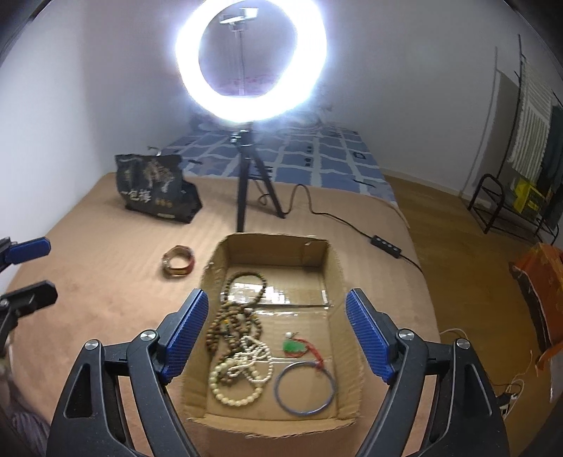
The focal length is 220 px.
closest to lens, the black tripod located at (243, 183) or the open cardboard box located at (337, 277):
the open cardboard box
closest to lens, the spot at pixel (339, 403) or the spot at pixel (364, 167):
the spot at pixel (339, 403)
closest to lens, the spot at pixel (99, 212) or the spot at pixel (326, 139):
the spot at pixel (99, 212)
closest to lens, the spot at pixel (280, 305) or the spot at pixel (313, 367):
the spot at pixel (313, 367)
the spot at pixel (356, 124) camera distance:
134.0 cm
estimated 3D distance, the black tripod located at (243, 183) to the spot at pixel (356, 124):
134.2 cm
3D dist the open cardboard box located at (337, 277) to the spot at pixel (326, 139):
97.1 cm
